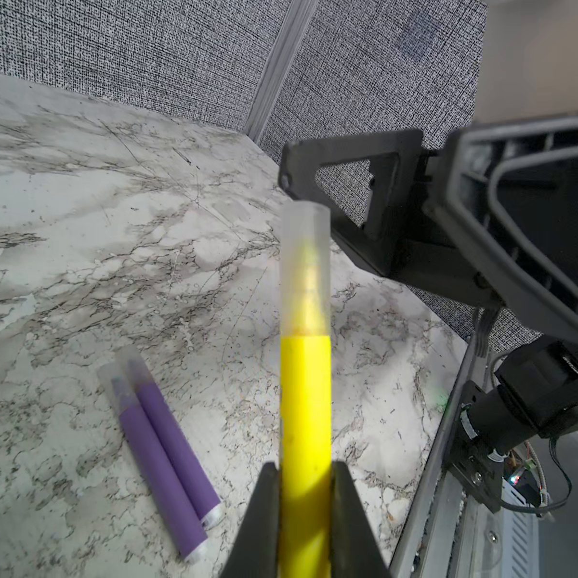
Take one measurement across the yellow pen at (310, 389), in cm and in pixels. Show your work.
True size ~ 1.3 cm
Edges: (281, 389), (330, 389)
Apparent size = 330 - 281 = 49 px
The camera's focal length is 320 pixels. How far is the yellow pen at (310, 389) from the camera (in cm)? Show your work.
Depth = focal length * true size / apparent size = 320 * 1.3 / 49 = 8.5 cm
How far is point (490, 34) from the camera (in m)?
0.13
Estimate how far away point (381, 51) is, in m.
0.68
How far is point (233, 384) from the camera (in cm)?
28.6
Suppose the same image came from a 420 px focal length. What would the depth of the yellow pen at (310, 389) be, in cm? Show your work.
Depth = focal length * true size / apparent size = 420 * 1.3 / 49 = 11.1 cm
